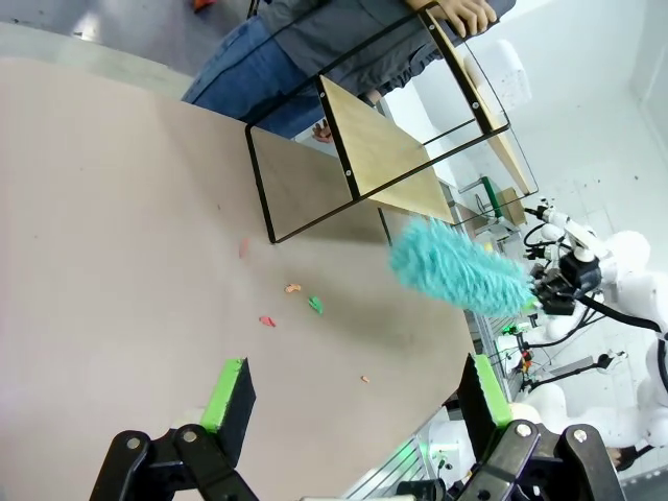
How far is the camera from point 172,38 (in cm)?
147.4

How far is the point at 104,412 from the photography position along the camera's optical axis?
11.37 inches

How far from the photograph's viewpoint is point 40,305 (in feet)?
0.888

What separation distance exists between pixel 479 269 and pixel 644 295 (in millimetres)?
392

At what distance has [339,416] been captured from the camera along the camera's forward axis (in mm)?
559

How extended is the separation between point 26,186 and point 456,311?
1206 mm

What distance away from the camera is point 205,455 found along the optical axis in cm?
8.5

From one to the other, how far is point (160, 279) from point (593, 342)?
140.46 inches

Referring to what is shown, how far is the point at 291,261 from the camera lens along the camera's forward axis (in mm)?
606

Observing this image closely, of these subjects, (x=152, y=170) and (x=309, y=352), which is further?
(x=309, y=352)

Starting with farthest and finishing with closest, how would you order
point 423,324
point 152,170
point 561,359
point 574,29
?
point 561,359, point 574,29, point 423,324, point 152,170

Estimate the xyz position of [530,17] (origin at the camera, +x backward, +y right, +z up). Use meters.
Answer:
(-2.032, 1.358, 1.817)

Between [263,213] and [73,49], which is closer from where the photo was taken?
[263,213]

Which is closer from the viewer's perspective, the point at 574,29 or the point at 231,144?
the point at 231,144

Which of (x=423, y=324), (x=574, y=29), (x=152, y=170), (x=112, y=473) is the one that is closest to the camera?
(x=112, y=473)

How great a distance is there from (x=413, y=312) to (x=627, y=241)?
534mm

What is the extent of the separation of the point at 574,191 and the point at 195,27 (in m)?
3.498

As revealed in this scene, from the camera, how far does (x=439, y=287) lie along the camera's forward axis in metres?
0.471

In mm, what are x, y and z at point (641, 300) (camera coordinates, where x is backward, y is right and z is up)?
(-552, 566, -57)

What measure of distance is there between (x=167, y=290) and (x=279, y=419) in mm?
217

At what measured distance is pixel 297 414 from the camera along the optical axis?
0.493 m

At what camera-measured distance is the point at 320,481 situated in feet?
1.550

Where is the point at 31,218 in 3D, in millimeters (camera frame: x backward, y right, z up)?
(-284, -309, 51)
